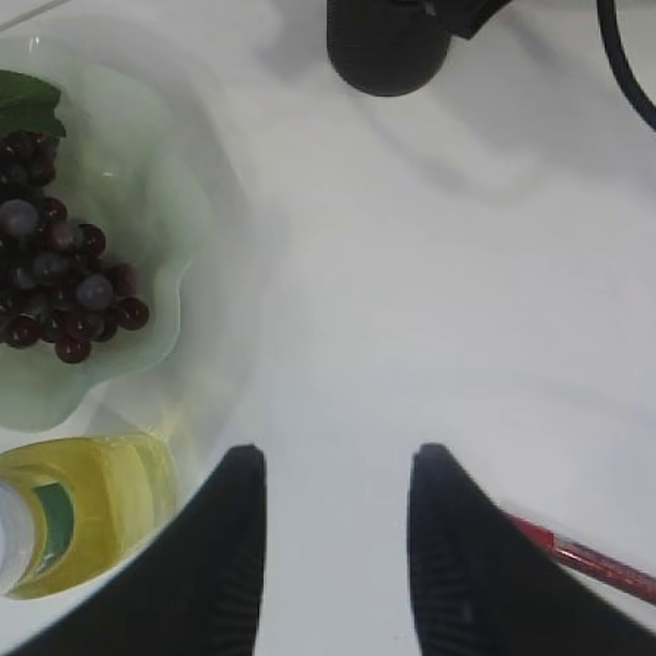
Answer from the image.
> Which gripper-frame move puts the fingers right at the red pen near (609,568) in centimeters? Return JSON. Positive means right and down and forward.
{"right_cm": 15.7, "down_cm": 21.3, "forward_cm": 22.9}
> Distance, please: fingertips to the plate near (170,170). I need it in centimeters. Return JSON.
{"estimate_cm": 32.6}
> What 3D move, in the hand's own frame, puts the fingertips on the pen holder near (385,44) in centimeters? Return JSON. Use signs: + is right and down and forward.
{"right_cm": 3.0, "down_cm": -6.4, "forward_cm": 33.5}
